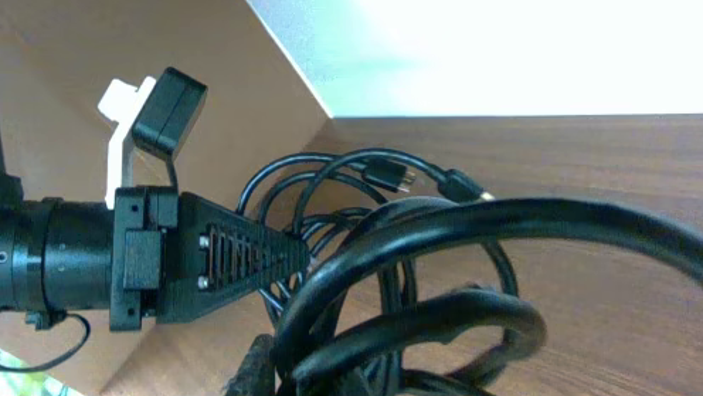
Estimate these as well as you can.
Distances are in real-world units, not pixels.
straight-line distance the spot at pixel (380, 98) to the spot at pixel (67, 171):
63.7 cm
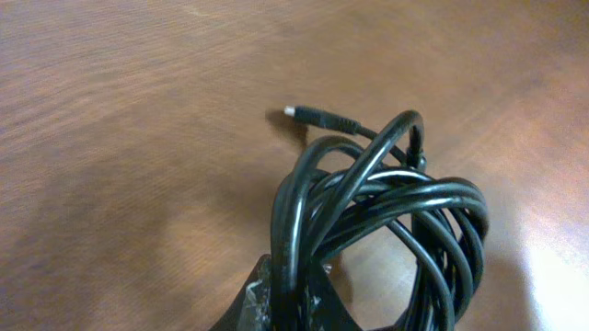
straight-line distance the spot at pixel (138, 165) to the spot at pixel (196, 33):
11.6 cm
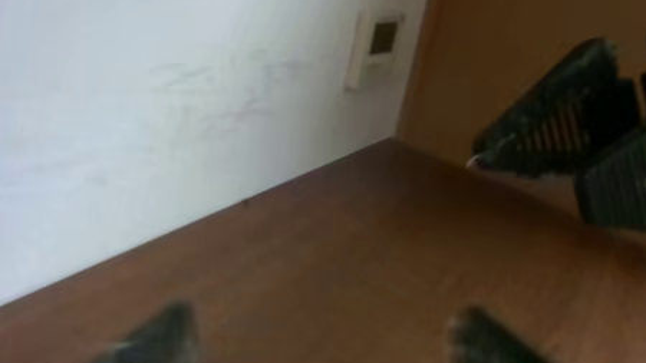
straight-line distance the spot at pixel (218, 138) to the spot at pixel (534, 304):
43.5 cm
